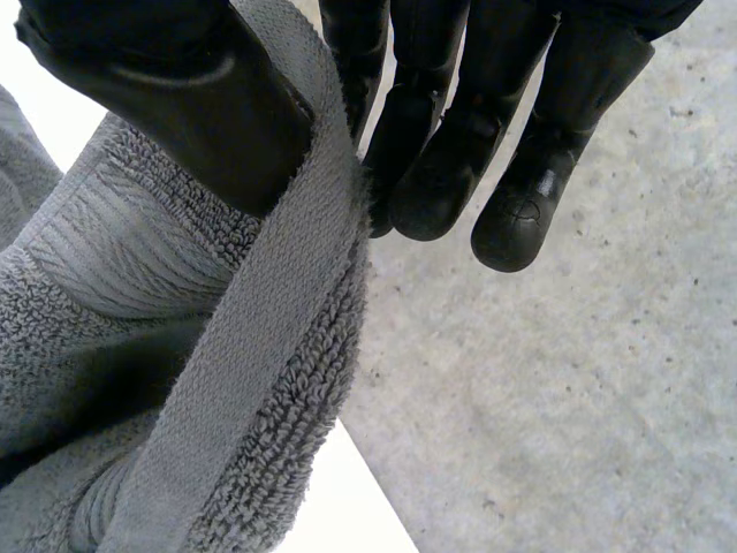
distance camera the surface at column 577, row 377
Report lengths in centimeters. 52.4 cm
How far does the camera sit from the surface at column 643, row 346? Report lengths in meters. 0.506 m
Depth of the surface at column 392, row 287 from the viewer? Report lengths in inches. 24.5 in
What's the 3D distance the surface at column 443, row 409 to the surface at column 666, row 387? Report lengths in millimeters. 247 mm
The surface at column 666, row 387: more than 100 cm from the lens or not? no
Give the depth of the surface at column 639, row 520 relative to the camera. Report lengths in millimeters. 480 mm
